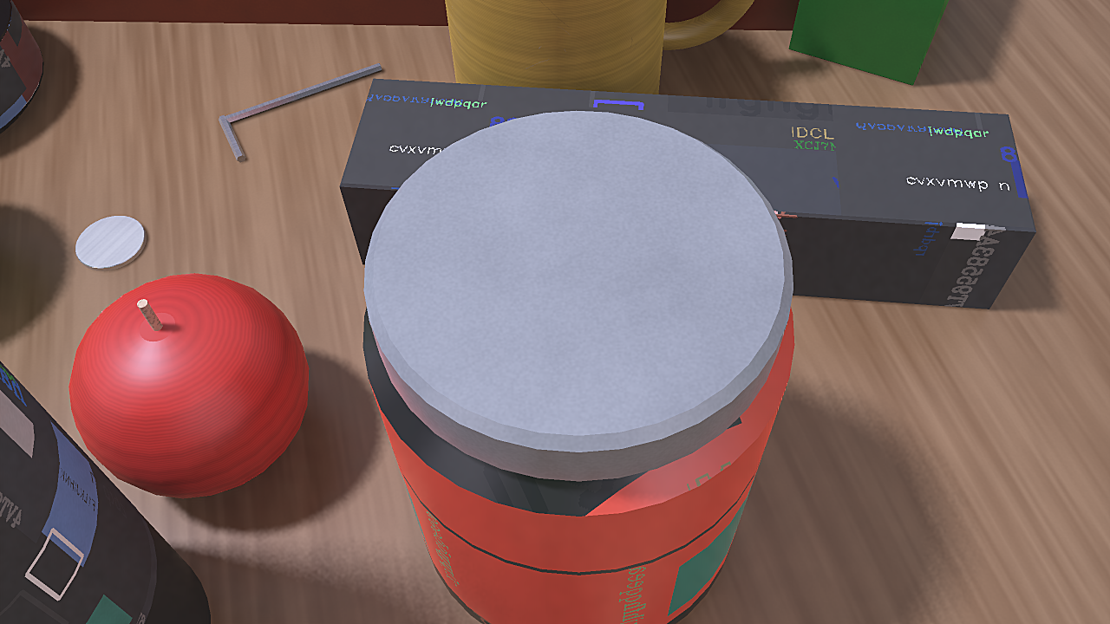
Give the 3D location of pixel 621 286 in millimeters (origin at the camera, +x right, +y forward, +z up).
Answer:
(12, 173, 5)

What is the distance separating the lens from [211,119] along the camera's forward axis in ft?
1.191

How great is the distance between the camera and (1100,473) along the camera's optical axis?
0.895 feet

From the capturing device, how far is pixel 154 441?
0.770 ft

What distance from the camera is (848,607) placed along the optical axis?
252mm

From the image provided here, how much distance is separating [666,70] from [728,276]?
0.218 metres

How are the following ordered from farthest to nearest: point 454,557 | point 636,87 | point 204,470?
1. point 636,87
2. point 204,470
3. point 454,557

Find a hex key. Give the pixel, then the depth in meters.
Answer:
(286, 100), 0.365 meters

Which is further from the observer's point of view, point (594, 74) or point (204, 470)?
point (594, 74)

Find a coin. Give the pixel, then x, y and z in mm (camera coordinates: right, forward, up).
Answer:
(111, 243), at (-151, 326, 23)

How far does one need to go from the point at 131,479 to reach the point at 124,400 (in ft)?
0.080

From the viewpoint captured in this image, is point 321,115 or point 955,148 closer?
point 955,148

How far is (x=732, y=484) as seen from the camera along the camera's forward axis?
0.612 feet

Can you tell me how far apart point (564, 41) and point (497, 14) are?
0.073 ft

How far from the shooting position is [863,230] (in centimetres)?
28.1

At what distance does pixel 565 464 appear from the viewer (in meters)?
0.161

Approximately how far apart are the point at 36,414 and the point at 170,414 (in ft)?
0.185

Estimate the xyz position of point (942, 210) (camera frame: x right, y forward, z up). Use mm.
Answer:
(112, 278, 29)

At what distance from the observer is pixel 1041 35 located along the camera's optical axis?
1.250 feet
